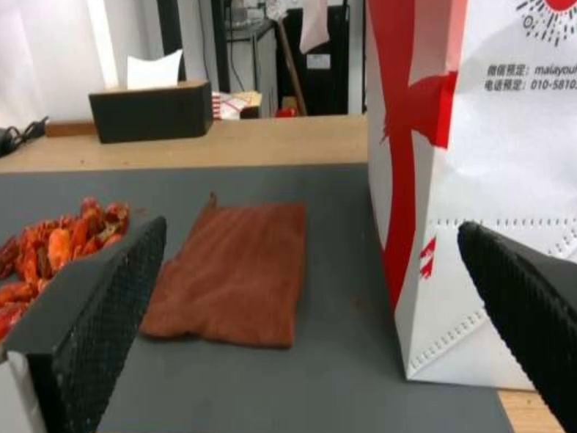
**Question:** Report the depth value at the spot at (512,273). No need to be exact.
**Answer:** Approximately 0.10 m

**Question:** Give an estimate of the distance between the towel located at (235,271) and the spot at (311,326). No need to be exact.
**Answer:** Approximately 0.09 m

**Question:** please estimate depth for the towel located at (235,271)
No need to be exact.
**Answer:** Approximately 0.34 m

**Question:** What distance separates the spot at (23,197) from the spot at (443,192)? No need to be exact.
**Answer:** Approximately 0.62 m

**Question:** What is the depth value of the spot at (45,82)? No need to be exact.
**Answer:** Approximately 0.80 m

